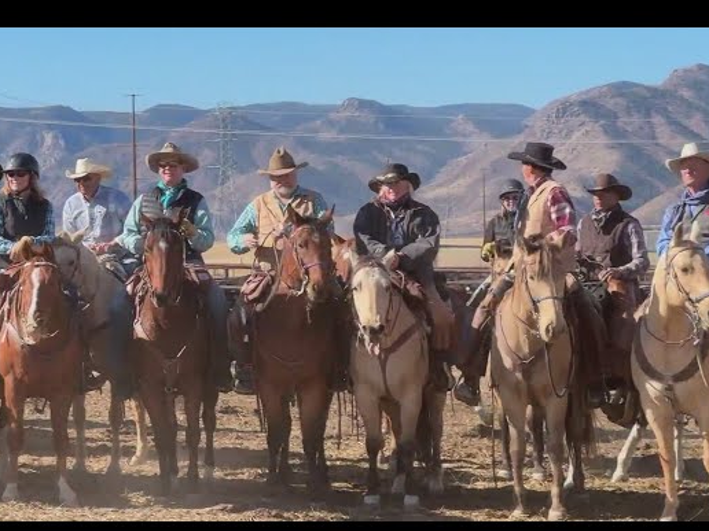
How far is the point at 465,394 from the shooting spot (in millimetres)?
11355

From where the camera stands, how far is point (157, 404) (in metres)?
10.7

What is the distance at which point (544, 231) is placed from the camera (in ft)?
33.5

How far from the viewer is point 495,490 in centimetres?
1132

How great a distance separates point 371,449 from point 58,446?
2675 millimetres

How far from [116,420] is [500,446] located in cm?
449

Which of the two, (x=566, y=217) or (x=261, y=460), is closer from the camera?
(x=566, y=217)

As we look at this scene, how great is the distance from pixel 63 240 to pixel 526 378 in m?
4.15

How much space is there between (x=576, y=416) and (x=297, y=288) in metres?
2.56

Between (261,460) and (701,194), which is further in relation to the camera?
(261,460)

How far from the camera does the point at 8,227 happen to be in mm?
10700

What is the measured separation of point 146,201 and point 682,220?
14.8ft

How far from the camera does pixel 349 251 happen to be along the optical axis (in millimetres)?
10206

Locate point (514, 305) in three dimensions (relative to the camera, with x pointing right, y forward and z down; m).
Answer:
(1.27, 9.78, 0.32)

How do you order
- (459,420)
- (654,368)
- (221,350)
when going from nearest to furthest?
(654,368) → (221,350) → (459,420)

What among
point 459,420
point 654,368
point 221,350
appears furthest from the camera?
point 459,420

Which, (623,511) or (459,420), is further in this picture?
(459,420)

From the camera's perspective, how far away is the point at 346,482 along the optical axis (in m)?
11.7

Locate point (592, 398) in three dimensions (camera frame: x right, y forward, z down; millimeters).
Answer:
(2097, 10818, 1173)

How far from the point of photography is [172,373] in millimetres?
10553

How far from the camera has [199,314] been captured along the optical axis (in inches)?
423

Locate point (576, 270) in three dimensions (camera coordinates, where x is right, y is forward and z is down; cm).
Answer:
(201, 1117, 5)

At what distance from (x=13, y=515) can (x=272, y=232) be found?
3296mm
